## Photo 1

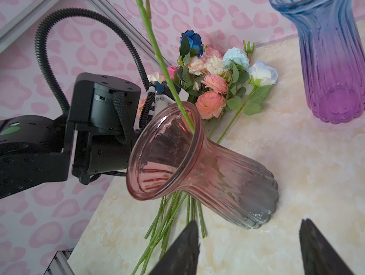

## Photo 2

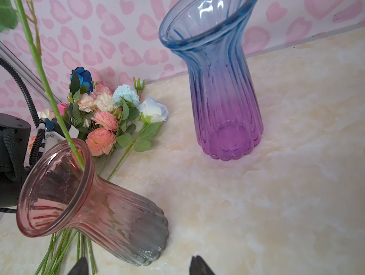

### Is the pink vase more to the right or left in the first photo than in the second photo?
right

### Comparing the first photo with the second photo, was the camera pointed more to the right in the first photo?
no

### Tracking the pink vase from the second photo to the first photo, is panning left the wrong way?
yes

